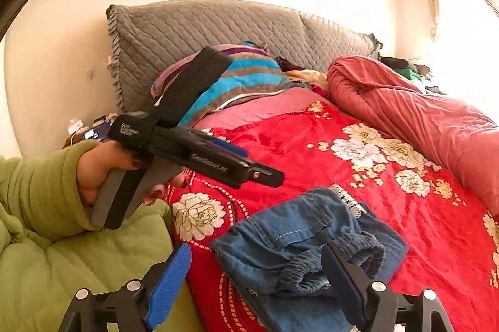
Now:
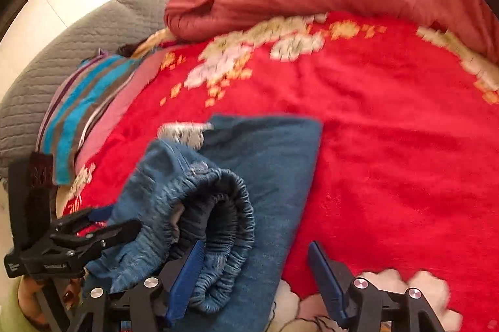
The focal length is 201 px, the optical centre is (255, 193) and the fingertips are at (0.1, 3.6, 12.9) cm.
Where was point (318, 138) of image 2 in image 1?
[405, 255]
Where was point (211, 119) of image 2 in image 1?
[360, 203]
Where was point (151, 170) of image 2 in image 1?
[329, 211]
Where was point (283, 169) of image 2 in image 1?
[389, 261]
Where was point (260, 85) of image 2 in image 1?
[385, 198]
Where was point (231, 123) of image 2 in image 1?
[373, 217]
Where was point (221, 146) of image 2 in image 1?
[364, 226]
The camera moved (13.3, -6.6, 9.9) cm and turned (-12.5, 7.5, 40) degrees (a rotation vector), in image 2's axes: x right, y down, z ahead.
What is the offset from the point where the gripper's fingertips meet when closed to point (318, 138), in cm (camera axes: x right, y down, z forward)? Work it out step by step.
In image 1: (405, 255)
Lens distortion: too large to triangulate
Estimated depth ≈ 15.2 cm
Right of the camera ≈ 5.0 cm
Down from the camera ≈ -4.5 cm
From the fingertips = (right, down, depth) - fingertips = (5.0, -4.5, 15.2) - (0.1, 3.6, 12.9) = (4.9, -8.1, 2.3) cm
Between the fingers? no
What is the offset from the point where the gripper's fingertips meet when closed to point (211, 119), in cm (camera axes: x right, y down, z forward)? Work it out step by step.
In image 1: (360, 203)
Lens distortion: too large to triangulate
Estimated depth ≈ 20.2 cm
Right of the camera ≈ -4.8 cm
Down from the camera ≈ -8.0 cm
From the fingertips = (right, down, depth) - fingertips = (-4.8, -8.0, 20.2) - (0.1, 3.6, 12.9) = (-4.9, -11.6, 7.3) cm
Between the fingers? no
